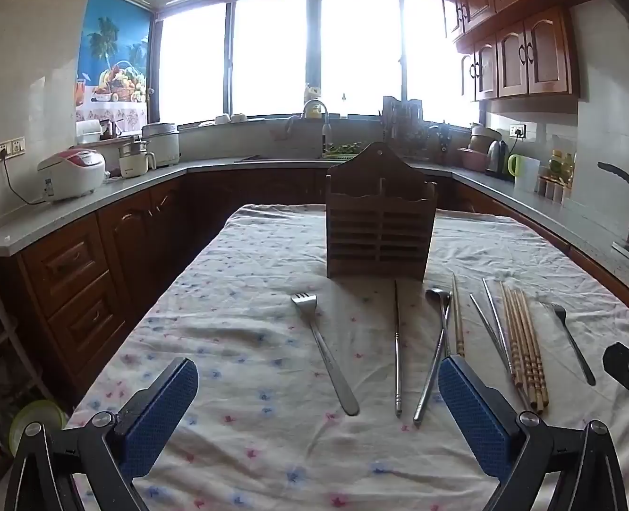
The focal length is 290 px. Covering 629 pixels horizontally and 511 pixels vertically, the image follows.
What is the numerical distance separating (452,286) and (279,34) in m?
2.257

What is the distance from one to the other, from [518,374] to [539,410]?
4.6cm

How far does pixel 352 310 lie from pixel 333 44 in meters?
2.169

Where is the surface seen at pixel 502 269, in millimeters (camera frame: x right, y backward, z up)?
(325, -429, -19)

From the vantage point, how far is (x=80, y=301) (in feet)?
2.431

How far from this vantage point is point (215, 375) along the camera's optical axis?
0.759ft

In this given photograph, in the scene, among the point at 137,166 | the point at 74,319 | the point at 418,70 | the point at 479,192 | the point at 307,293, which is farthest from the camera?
the point at 418,70

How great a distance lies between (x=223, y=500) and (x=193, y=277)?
1.039ft

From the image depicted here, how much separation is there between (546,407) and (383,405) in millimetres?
159

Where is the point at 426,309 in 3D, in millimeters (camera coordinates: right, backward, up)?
(135, -329, -63)

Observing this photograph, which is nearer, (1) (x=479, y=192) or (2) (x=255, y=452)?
(2) (x=255, y=452)

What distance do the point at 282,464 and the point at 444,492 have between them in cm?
11.1

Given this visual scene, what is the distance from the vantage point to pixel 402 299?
35.0 centimetres

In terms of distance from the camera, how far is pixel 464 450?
15.5 cm

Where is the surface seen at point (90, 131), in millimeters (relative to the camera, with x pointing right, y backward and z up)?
(-1311, -1223, 757)

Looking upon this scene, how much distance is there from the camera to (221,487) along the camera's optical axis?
135mm

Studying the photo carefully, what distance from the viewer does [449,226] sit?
62.9cm

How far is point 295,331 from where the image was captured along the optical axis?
0.293m

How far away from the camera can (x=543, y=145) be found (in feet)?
3.807

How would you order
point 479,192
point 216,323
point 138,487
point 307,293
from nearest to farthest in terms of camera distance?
point 138,487
point 216,323
point 307,293
point 479,192

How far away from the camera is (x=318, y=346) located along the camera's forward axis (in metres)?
0.271

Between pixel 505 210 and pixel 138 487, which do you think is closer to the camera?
pixel 138 487

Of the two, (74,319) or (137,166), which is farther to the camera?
(137,166)
